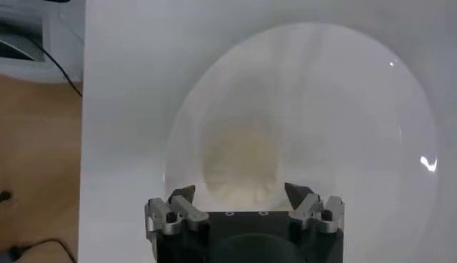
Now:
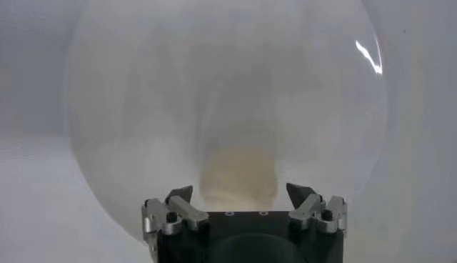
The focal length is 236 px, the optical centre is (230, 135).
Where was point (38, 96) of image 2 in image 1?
[138, 153]
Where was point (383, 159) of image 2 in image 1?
[430, 221]
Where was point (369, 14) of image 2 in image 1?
[423, 91]
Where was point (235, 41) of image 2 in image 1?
[305, 113]
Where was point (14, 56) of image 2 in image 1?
[125, 121]
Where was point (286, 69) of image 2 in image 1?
[346, 139]
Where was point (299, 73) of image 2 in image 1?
[358, 143]
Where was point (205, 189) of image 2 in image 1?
hidden
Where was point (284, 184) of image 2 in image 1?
hidden
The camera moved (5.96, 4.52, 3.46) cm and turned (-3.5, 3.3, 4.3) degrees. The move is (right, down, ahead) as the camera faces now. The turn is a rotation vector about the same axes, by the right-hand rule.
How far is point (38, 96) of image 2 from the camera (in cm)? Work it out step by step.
Match in image 1: (138, 153)
Lens distortion: small
Without the rotation = (138, 153) rotated by (3.5, -3.3, -4.3) degrees = (123, 146)
Parallax in x = 123 - 38 = 85 px
Pixels from centre = 123 - 230 = -107 px
Depth = (focal length * move right - pixels from centre * move ahead) / parallax = (236 * 5.96 - (-107) * 3.46) / 85 = (1406.56 - (-370.22)) / 85 = 1776.78 / 85 = 20.9 cm
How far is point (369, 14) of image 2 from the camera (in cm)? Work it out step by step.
Match in image 1: (423, 91)
Lens distortion: small
Without the rotation = (423, 91) rotated by (3.5, -3.3, -4.3) degrees = (400, 65)
Parallax in y = 65 - 14 = 51 px
Pixels from centre = 65 - 135 = -70 px
Depth = (focal length * move down - pixels from centre * move ahead) / parallax = (236 * 4.52 - (-70) * 3.46) / 51 = (1066.72 - (-242.2)) / 51 = 1308.92 / 51 = 25.7 cm
